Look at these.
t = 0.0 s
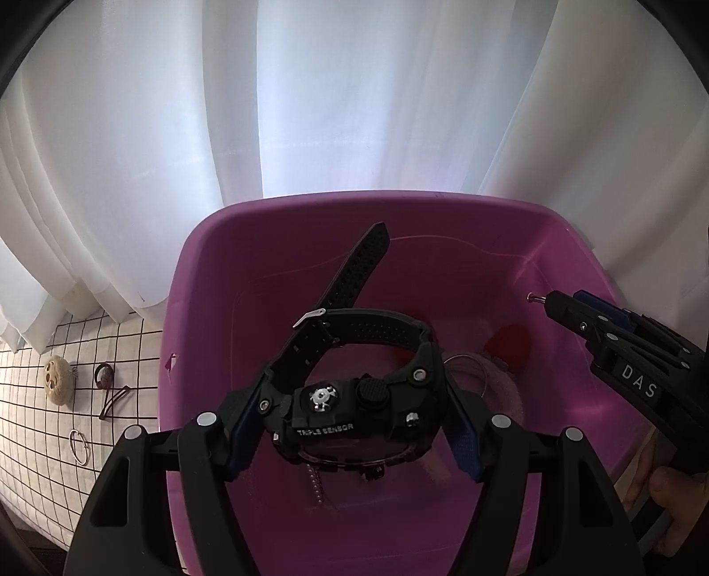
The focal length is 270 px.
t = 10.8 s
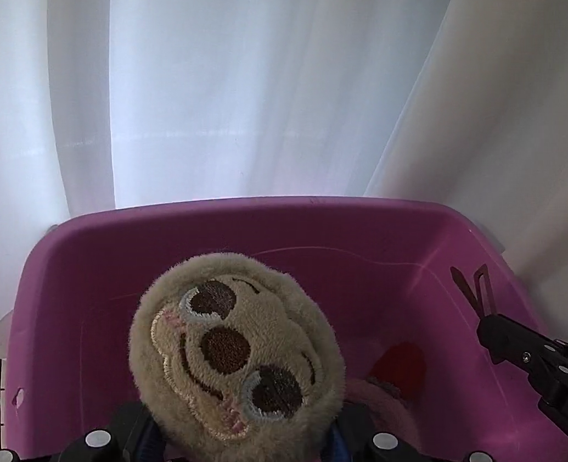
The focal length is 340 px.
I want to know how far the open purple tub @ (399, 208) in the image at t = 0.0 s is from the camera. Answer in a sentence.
The z-distance from the camera to the open purple tub @ (399, 208) in the image at t = 0.0 s is 7.8 inches.

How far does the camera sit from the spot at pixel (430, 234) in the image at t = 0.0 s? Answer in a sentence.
Measured from the camera, the spot at pixel (430, 234) in the image at t = 0.0 s is 8.9 inches away.

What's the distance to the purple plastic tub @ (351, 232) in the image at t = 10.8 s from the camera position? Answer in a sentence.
From the look of it, the purple plastic tub @ (351, 232) in the image at t = 10.8 s is 10.6 inches from the camera.

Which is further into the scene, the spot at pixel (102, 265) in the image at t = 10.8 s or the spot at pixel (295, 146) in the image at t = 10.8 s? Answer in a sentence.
As for the spot at pixel (102, 265) in the image at t = 10.8 s and the spot at pixel (295, 146) in the image at t = 10.8 s, the farther away is the spot at pixel (295, 146) in the image at t = 10.8 s.

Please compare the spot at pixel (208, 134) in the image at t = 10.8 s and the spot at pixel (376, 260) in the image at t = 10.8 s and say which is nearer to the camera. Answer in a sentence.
Of the spot at pixel (208, 134) in the image at t = 10.8 s and the spot at pixel (376, 260) in the image at t = 10.8 s, the shallower in depth is the spot at pixel (208, 134) in the image at t = 10.8 s.

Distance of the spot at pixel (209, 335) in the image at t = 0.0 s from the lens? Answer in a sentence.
The spot at pixel (209, 335) in the image at t = 0.0 s lies at roughly 5.7 inches from the camera.

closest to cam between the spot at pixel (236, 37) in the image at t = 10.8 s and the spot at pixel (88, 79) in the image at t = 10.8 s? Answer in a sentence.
Between the spot at pixel (236, 37) in the image at t = 10.8 s and the spot at pixel (88, 79) in the image at t = 10.8 s, the one closer to the camera is the spot at pixel (88, 79) in the image at t = 10.8 s.

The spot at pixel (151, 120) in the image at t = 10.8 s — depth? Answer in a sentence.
From the look of it, the spot at pixel (151, 120) in the image at t = 10.8 s is 9.2 inches from the camera.

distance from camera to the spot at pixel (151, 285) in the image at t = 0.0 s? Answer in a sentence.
The camera is separated from the spot at pixel (151, 285) in the image at t = 0.0 s by 9.0 inches.

